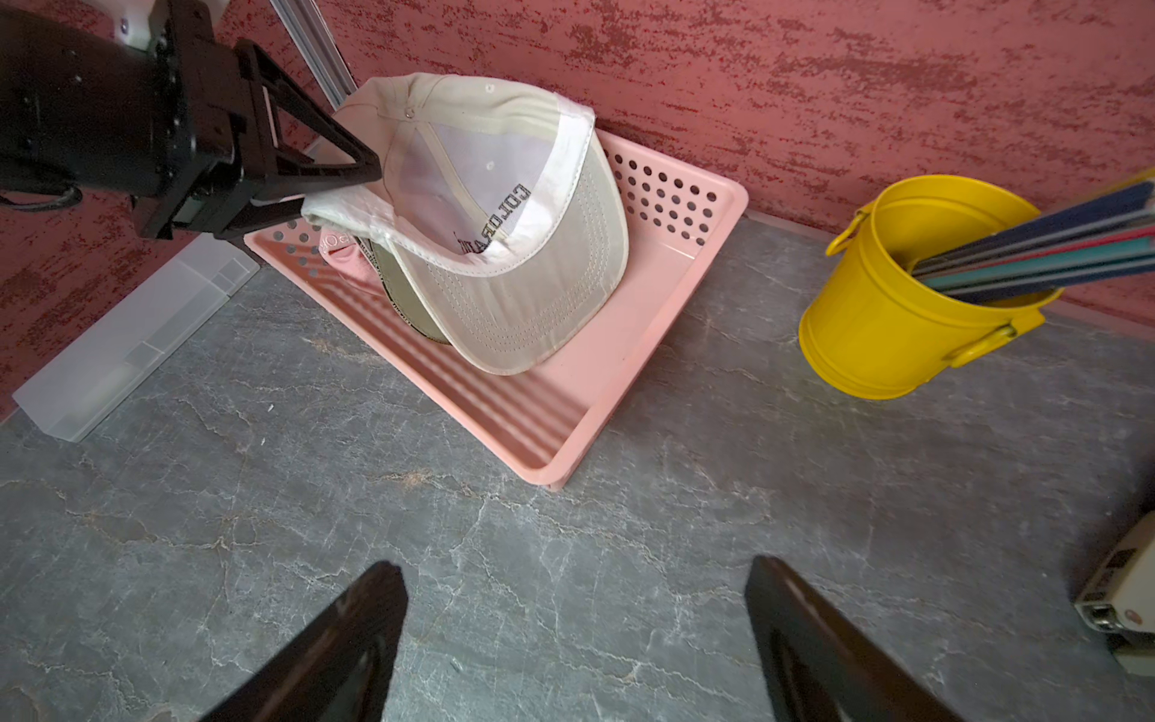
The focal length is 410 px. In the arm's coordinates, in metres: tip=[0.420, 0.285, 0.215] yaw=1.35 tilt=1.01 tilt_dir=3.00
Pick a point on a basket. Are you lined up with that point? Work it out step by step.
Basket: pixel (682, 188)
Going straight down, the gripper lands at: (610, 605)
Gap right in the image: about 0.074 m
Gap up in the image: about 0.276 m
Image right, in the arm's axes = (cos(yaw), sin(yaw)) = (cos(1.35), sin(1.35)) = (0.219, 0.976)
Image up, in the arm's axes = (-sin(yaw), cos(yaw)) = (-0.976, 0.219)
Move = gap right * image right + gap up * image up = 0.074 * (0.219, 0.976) + 0.276 * (-0.976, 0.219) = (-0.253, 0.133) m
New position = tip + move = (0.420, 0.285) + (-0.253, 0.133) = (0.167, 0.418) m
Length of the move = sqrt((-0.253)^2 + 0.133^2) = 0.286 m
Lined up (within 0.02 m)? 0.286 >= 0.02, so no
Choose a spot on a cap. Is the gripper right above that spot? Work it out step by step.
Cap: pixel (499, 287)
Going straight down, the gripper lands at: (610, 605)
Gap right in the image: about -0.071 m
Gap up in the image: about 0.188 m
Image right, in the arm's axes = (cos(yaw), sin(yaw)) = (cos(1.35), sin(1.35)) = (0.219, 0.976)
Image up, in the arm's axes = (-sin(yaw), cos(yaw)) = (-0.976, 0.219)
Move = gap right * image right + gap up * image up = -0.071 * (0.219, 0.976) + 0.188 * (-0.976, 0.219) = (-0.199, -0.028) m
New position = tip + move = (0.420, 0.285) + (-0.199, -0.028) = (0.221, 0.257) m
Length of the move = sqrt((-0.199)^2 + (-0.028)^2) = 0.201 m
Lined up (within 0.02 m)? 0.201 >= 0.02, so no
